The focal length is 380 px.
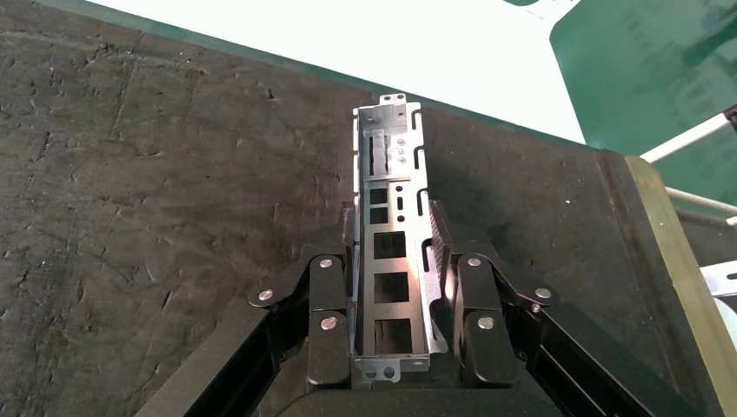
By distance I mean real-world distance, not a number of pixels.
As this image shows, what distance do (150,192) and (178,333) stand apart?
0.062 meters

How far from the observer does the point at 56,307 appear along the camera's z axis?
5.43 inches

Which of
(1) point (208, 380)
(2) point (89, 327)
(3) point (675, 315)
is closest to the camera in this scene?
(1) point (208, 380)

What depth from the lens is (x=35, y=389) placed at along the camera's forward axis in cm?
12.9

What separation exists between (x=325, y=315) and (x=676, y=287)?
0.917 feet

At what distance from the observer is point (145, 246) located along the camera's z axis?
156 mm

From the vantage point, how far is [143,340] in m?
0.144

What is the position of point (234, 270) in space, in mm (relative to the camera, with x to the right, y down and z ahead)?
(-59, 25, 165)

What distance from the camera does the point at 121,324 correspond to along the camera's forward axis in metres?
0.143

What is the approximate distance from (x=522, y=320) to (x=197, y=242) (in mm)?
132

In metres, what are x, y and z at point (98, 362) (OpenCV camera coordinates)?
(-0.099, 0.055, 0.137)

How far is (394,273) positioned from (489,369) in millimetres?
71

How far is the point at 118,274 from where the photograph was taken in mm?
149

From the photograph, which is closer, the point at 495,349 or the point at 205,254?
the point at 495,349

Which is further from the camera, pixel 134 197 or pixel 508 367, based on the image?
pixel 134 197

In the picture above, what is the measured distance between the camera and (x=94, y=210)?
153mm

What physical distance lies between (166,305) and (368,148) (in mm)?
114

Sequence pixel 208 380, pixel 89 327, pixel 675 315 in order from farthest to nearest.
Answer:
pixel 675 315
pixel 89 327
pixel 208 380

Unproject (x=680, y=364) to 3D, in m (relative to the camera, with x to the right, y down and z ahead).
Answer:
(0.200, 0.097, 0.241)

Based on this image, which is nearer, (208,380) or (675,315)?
(208,380)

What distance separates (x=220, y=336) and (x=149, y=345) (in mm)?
74

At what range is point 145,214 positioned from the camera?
0.160 meters

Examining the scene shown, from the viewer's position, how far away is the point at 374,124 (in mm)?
195
